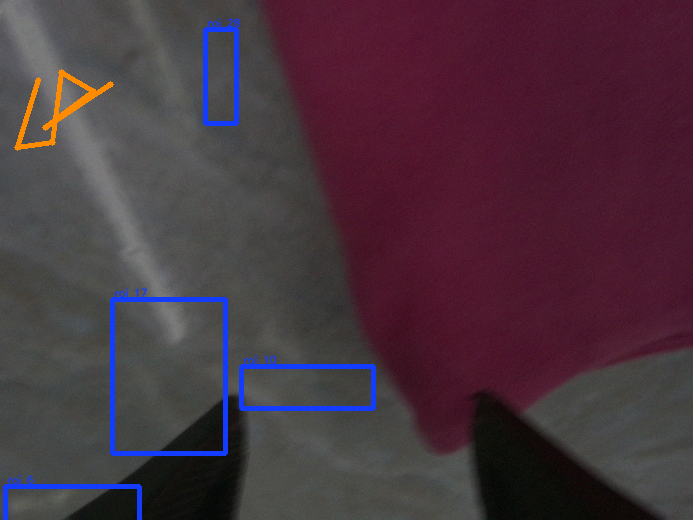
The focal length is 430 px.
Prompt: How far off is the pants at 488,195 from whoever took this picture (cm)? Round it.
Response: 11

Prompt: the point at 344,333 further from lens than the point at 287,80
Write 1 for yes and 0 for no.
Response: 1

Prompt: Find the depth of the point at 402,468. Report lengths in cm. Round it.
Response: 15

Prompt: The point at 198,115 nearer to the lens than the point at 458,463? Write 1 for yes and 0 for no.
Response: 1

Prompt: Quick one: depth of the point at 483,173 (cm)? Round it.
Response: 11

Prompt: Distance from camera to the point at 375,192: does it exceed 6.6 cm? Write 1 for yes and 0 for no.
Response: 1

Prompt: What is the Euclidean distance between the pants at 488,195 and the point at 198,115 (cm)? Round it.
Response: 7

